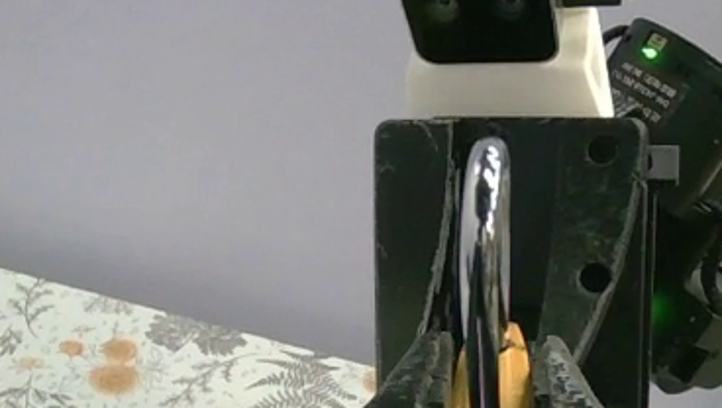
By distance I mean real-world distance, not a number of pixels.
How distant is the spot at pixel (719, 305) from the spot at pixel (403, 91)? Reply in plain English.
Measured point to point, the spot at pixel (403, 91) and the spot at pixel (719, 305) are 0.469 m apart.

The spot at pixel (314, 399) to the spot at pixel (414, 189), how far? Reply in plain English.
From the spot at pixel (314, 399) to the spot at pixel (414, 189) it is 0.589 m.

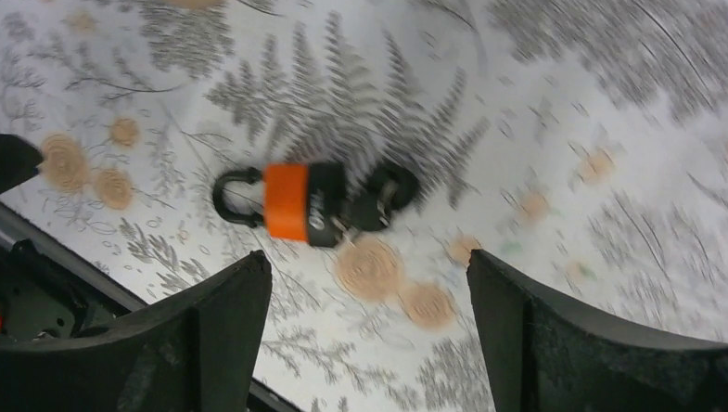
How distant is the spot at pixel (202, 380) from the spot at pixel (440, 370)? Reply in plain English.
Measured point to point, the spot at pixel (440, 370) and the spot at pixel (202, 380) are 0.180 m apart.

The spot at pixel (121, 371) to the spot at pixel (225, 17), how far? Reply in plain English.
From the spot at pixel (121, 371) to the spot at pixel (225, 17) it is 0.210 m.

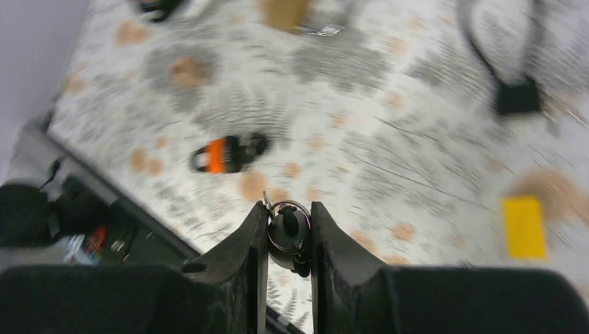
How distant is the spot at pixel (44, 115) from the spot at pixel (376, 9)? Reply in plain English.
Measured point to point, the spot at pixel (376, 9) and the spot at pixel (44, 115) are 0.678 m apart.

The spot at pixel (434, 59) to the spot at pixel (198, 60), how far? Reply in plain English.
From the spot at pixel (434, 59) to the spot at pixel (198, 60) it is 0.308 m.

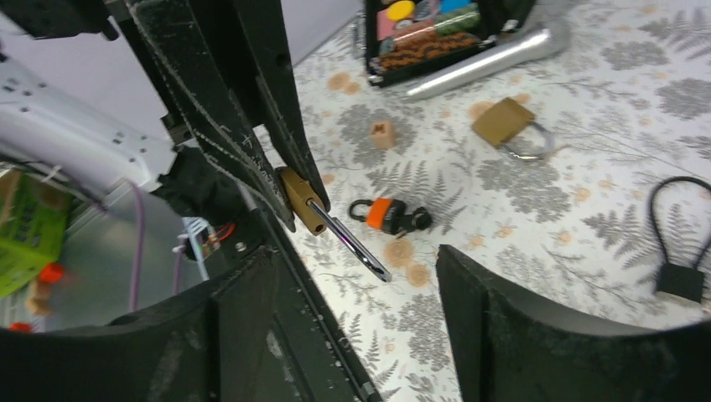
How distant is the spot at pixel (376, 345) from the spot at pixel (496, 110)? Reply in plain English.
Measured point to point, the spot at pixel (496, 110) and the spot at pixel (376, 345) are 0.344 m apart.

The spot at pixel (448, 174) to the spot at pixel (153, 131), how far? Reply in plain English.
From the spot at pixel (448, 174) to the spot at pixel (153, 131) it is 0.639 m.

